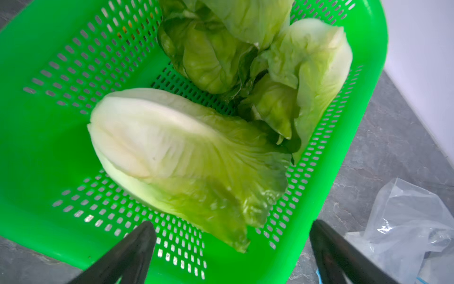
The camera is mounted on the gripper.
Operator: I need to point straight at the chinese cabbages at (184, 152). How much left/right, how much up/down? Answer in centimeters.
Robot: 3.6 cm left, 2.1 cm up
Operator: Along the approach axis only, how far from the fingertips to the chinese cabbages at (184, 152)? Answer in centimeters.
Robot: roughly 4.9 cm
